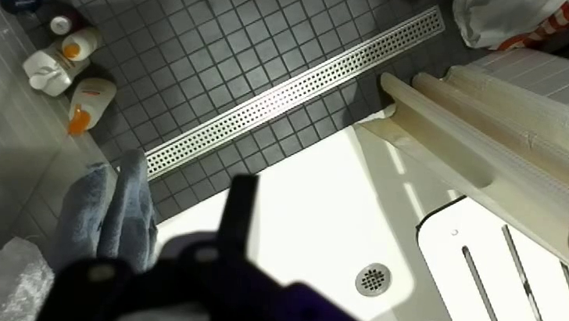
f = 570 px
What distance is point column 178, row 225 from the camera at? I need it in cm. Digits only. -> 147.8
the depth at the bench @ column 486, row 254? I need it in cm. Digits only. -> 117.3
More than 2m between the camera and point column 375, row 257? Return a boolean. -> False
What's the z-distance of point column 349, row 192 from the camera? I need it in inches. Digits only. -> 59.2
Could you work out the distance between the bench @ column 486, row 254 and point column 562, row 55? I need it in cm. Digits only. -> 56.2
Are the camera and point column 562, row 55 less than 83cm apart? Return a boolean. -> False
